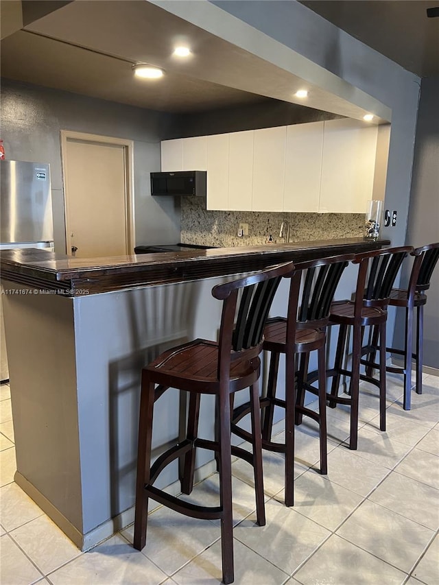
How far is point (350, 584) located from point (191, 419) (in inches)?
35.4

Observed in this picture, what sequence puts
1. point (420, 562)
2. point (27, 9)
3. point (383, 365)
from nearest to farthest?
point (27, 9), point (420, 562), point (383, 365)

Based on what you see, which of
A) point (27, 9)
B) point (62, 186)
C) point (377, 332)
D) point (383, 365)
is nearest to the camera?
point (27, 9)

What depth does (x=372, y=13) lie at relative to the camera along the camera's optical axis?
2.27 metres

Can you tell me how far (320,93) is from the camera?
241 cm

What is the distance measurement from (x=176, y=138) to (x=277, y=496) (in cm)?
407

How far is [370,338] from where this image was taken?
11.6ft

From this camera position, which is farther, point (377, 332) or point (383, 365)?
point (377, 332)

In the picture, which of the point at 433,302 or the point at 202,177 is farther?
the point at 202,177

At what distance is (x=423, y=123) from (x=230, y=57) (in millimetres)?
2397

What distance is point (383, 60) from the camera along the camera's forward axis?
2.98 m

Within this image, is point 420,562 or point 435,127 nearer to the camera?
point 420,562

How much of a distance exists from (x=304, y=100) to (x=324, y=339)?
1508 mm

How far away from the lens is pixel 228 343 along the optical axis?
56.3 inches

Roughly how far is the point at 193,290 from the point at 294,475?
3.76 feet

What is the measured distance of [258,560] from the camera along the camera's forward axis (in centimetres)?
168

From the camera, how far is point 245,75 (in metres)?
2.04

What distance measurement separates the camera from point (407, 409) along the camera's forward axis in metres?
3.02

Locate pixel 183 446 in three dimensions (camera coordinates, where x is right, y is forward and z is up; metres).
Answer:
(-0.16, 1.89, -0.70)

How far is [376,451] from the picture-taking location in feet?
8.14

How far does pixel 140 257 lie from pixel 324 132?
7.44 ft

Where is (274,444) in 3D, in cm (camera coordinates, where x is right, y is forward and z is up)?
(27, 204, -74)

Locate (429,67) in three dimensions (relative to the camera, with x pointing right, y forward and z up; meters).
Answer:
(1.60, 3.18, 1.71)
